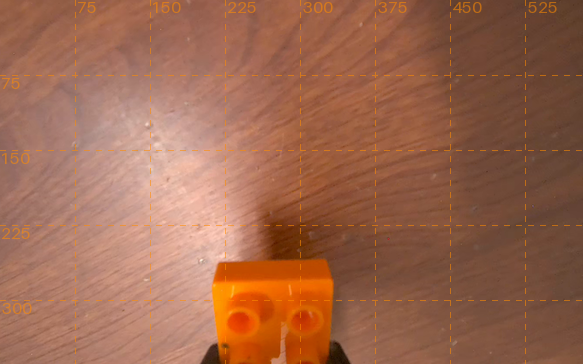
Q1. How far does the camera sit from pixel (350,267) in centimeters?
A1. Relative to the camera, pixel (350,267) sits at a depth of 11.0 centimeters.

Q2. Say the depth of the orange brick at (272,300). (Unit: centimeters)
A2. The orange brick at (272,300) lies at roughly 7.8 centimeters from the camera.

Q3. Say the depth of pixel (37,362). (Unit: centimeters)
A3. Judging by eye, pixel (37,362) is 12.6 centimeters from the camera.

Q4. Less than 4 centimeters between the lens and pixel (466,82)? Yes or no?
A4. No

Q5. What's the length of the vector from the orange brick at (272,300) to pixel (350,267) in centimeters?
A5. The distance from the orange brick at (272,300) to pixel (350,267) is 4.2 centimeters.

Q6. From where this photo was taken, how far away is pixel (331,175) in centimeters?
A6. The distance from the camera to pixel (331,175) is 10.0 centimeters.

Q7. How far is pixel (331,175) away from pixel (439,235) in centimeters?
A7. A straight line from pixel (331,175) to pixel (439,235) would be 4.5 centimeters long.

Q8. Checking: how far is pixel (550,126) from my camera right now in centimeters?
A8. The camera is separated from pixel (550,126) by 9.6 centimeters.

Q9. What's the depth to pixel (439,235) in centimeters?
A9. The camera sees pixel (439,235) at a depth of 10.7 centimeters.

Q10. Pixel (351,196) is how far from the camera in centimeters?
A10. Relative to the camera, pixel (351,196) sits at a depth of 10.2 centimeters.

